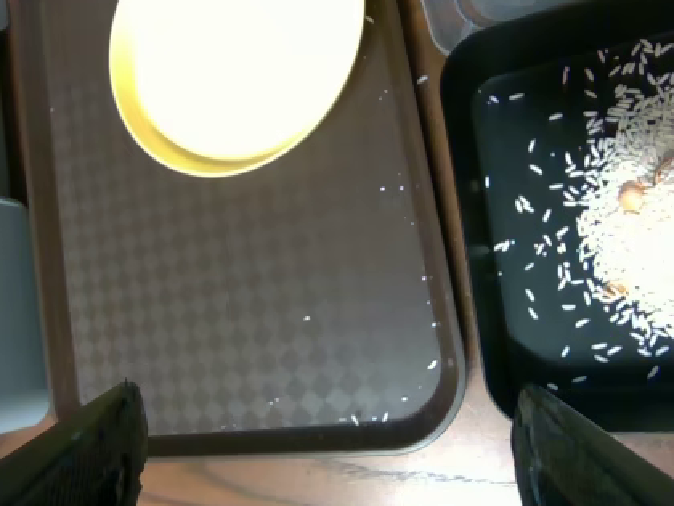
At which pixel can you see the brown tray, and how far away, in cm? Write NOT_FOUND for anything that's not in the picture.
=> x=247, y=338, 32.8cm
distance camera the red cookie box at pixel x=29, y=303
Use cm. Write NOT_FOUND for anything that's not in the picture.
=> NOT_FOUND
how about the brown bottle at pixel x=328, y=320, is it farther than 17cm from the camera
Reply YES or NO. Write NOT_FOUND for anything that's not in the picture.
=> NOT_FOUND
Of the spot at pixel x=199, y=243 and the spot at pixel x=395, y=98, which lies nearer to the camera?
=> spot at pixel x=395, y=98
